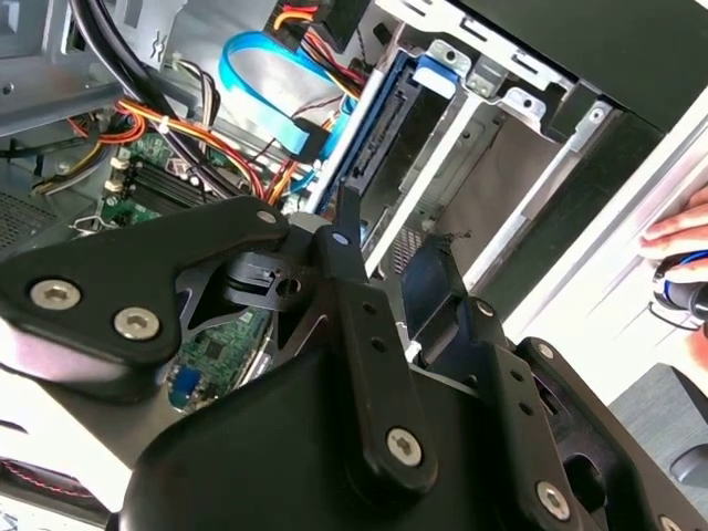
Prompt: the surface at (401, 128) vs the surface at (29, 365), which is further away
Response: the surface at (401, 128)

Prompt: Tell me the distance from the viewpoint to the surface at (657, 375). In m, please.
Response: 1.484 metres

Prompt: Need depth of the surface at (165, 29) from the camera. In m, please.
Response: 0.255 metres

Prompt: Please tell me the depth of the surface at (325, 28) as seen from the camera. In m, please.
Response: 0.136 metres

